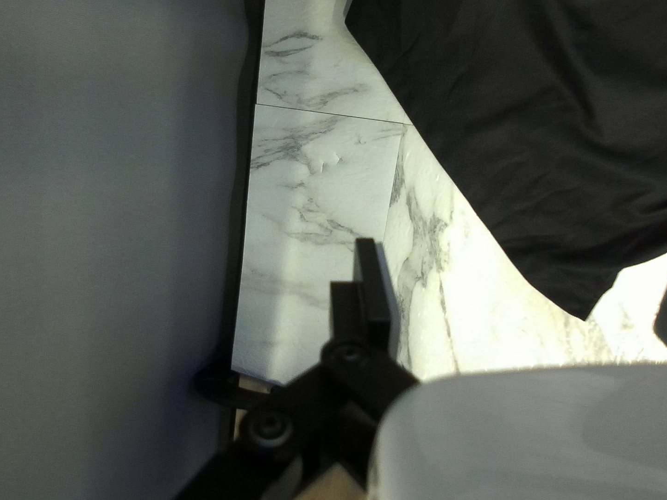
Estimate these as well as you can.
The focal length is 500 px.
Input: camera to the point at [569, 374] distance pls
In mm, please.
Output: About 82 mm from the camera.
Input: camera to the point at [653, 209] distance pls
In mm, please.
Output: About 418 mm from the camera.
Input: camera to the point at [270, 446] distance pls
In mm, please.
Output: About 92 mm from the camera.
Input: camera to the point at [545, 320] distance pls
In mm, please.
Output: About 467 mm from the camera.
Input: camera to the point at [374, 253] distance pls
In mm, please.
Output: About 136 mm from the camera.
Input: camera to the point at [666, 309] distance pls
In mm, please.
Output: About 151 mm from the camera.
